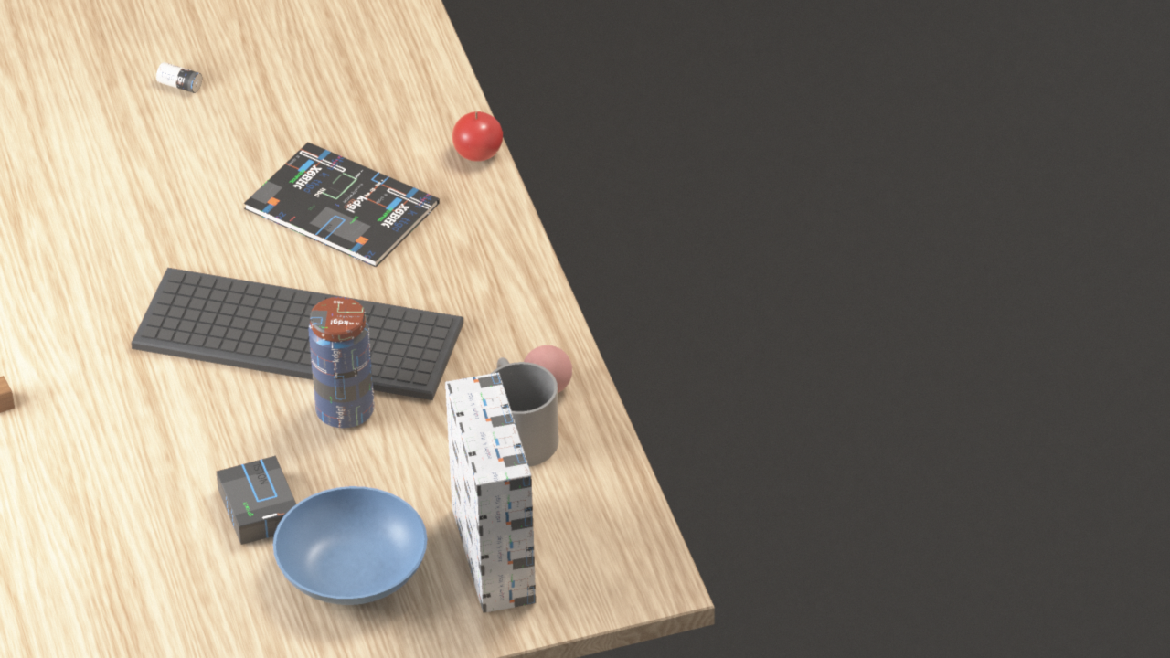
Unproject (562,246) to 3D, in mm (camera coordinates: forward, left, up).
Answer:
(5775, 32, 117)

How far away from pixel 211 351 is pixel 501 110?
1.410 m

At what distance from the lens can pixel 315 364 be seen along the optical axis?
4.525 metres

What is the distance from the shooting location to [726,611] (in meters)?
5.269

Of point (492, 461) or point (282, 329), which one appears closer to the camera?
point (492, 461)

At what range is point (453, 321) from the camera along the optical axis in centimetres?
468.6

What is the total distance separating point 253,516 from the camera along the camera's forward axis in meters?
4.446

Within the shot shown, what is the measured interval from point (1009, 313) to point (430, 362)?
1281 mm

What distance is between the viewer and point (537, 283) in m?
4.750

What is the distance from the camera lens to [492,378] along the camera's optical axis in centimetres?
435.5

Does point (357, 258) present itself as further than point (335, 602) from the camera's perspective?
Yes

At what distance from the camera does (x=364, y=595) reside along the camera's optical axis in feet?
14.242

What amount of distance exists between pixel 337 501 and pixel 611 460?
0.313m

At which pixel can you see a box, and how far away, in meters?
(255, 497), 4.467 meters

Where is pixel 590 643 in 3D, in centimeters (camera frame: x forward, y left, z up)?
(436.0, -0.5, -33.6)

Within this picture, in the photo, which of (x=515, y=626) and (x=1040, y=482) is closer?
(x=515, y=626)

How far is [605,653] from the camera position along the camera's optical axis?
5.220 m

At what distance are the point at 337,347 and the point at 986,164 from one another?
1.656 meters
